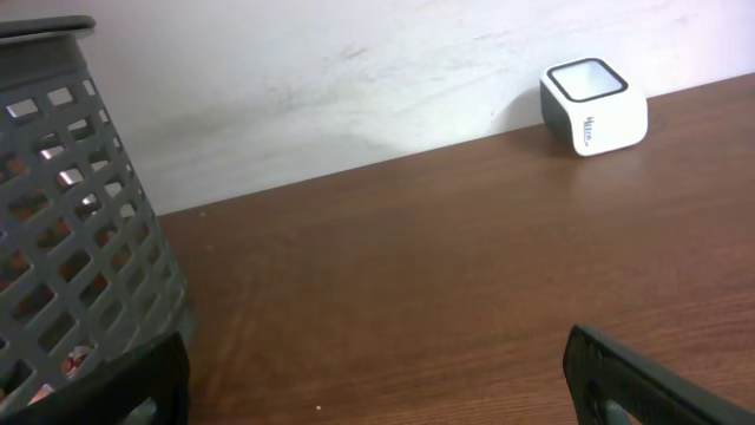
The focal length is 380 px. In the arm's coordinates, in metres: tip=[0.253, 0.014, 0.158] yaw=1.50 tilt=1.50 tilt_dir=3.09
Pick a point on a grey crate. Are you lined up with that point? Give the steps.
Grey crate: at (92, 285)
Spot straight below the gripper: below the picture
Gap right in the picture: about -0.228 m
Gap up in the picture: about 0.147 m
Picture right, in the arm's axes = (cos(yaw), sin(yaw)) = (cos(1.50), sin(1.50)) = (0.071, 0.997)
Picture up, in the arm's axes = (-sin(yaw), cos(yaw)) = (-0.997, 0.071)
Move = gap right * picture right + gap up * picture up = -0.228 * (0.071, 0.997) + 0.147 * (-0.997, 0.071) = (-0.163, -0.217) m
Target = tip + move = (0.253, 0.014) + (-0.163, -0.217) = (0.090, -0.203) m
Length of the move = sqrt((-0.163)^2 + (-0.217)^2) = 0.271 m
Lined up (within 0.02 m)? 0.271 >= 0.02, so no
